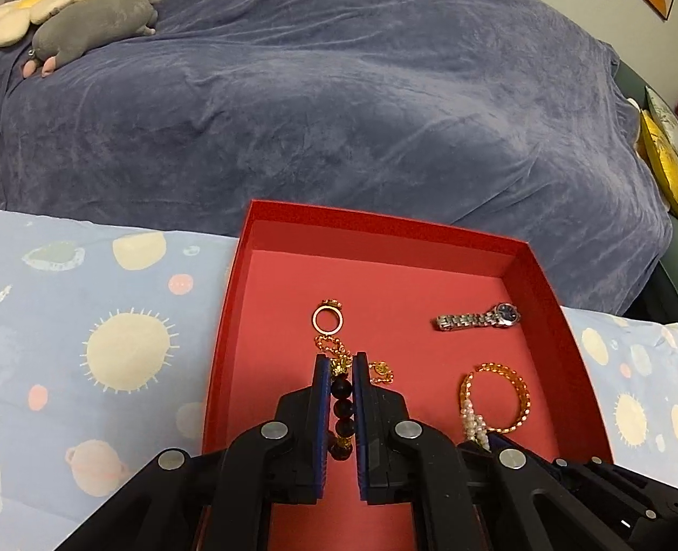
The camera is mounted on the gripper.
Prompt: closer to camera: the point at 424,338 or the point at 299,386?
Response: the point at 299,386

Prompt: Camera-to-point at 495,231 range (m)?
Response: 0.696 metres

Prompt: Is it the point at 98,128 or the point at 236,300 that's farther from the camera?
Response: the point at 98,128

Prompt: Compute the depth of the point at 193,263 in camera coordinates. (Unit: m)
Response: 0.244 metres

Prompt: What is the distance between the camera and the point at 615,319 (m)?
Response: 0.318 metres

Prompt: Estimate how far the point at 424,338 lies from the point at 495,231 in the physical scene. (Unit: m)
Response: 0.561 metres

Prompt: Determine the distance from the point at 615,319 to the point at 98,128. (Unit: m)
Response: 0.985 metres

